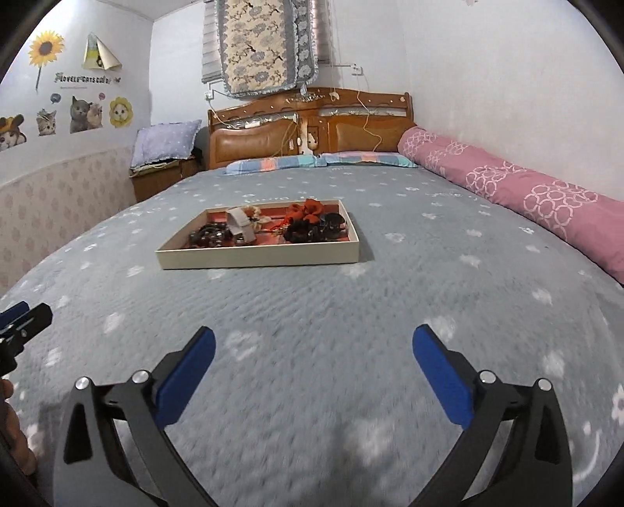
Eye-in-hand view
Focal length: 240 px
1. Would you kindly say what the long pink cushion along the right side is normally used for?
Resting or leaning against
2. Of the wooden headboard located at 312,129 and the orange scrunchie located at 306,211, which has the smaller depth?
the orange scrunchie
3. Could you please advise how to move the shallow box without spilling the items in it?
Grip it firmly by its rim and keep it level while lifting it slowly.
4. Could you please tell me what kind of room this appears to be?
It appears to be a bedroom with pale walls and animal and flower stickers on one of them.
